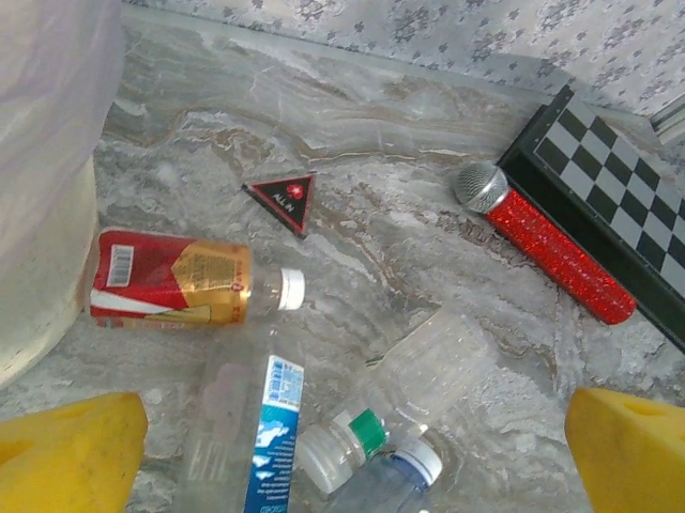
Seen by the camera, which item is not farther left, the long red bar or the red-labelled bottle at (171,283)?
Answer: the long red bar
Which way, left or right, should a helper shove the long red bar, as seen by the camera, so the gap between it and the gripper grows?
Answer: right
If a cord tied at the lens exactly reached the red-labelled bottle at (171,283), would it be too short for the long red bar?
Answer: yes
